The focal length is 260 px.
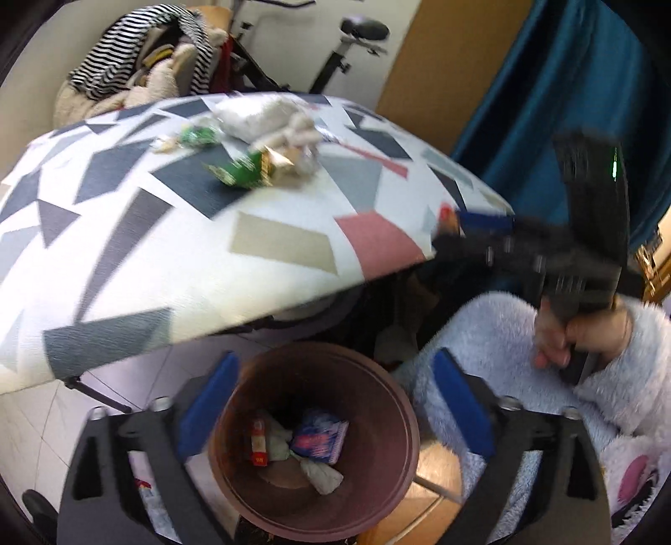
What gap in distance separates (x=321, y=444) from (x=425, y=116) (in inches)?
35.13

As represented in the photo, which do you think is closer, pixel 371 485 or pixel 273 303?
pixel 273 303

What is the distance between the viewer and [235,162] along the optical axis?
21.2 centimetres

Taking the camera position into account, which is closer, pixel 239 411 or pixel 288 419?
pixel 239 411

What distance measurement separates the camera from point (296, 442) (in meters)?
0.396

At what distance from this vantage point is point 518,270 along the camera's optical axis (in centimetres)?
11.7

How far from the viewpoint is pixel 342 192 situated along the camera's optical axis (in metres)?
0.277

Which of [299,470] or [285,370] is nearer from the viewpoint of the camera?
[285,370]

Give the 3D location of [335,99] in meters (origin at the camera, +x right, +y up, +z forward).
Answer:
(0.005, 0.508, 0.608)

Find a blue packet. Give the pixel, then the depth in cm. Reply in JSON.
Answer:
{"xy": [321, 436], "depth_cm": 39.7}

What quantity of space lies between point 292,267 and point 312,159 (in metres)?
0.154

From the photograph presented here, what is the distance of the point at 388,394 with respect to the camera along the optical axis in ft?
1.052

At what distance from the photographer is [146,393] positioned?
0.466m

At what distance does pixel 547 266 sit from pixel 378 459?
0.373 metres

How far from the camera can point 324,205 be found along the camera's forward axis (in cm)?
25.2

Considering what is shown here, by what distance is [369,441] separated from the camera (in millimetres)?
378

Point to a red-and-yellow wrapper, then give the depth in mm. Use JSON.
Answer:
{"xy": [258, 445], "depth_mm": 359}

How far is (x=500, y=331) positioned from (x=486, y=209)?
0.801 ft

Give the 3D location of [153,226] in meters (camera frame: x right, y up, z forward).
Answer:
(-0.153, 0.044, 0.177)
